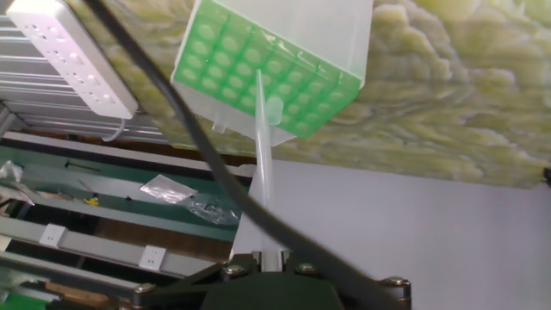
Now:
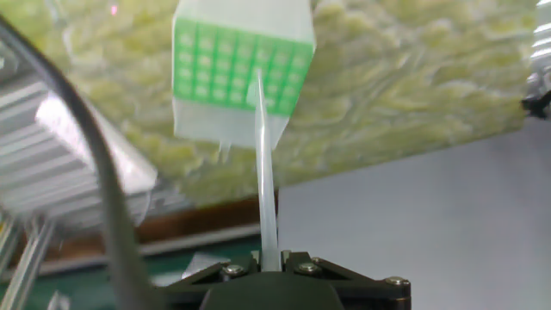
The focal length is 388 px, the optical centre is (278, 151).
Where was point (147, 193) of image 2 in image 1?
[122, 120]
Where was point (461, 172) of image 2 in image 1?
[448, 197]
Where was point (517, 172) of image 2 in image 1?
[502, 217]
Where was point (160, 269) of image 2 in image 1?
[121, 175]
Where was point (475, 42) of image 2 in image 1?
[531, 103]
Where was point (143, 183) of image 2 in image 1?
[119, 112]
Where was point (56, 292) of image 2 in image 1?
[9, 161]
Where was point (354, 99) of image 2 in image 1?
[376, 110]
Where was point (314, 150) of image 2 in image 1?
[313, 139]
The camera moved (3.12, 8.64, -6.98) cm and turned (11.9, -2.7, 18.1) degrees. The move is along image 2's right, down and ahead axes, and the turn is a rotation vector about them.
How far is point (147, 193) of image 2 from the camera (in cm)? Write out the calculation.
Same point in image 1: (122, 120)
Lens distortion: small
With the camera's turn undone = (122, 120) rotated by (-11.9, 2.7, -18.1) degrees = (151, 247)
Parallax in y = 247 − 193 = 54 px
Pixels from centre = 247 − 151 = 96 px
Depth = (focal length × move down − pixels from centre × move ahead) / parallax = (388 × 8.64 − 96 × (-6.98)) / 54 = (3352.32 − (-670.08)) / 54 = 4022.4 / 54 = 74.5 cm
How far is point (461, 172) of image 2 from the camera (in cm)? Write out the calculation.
Same point in image 1: (448, 197)
Lens distortion: small
With the camera's turn undone = (448, 197) rotated by (-11.9, 2.7, -18.1) degrees = (495, 220)
Parallax in y = 220 − 172 = 48 px
Pixels from centre = 220 − 151 = 69 px
Depth = (focal length × move down − pixels from centre × move ahead) / parallax = (388 × 8.64 − 69 × (-6.98)) / 48 = (3352.32 − (-481.62)) / 48 = 3833.94 / 48 = 79.9 cm
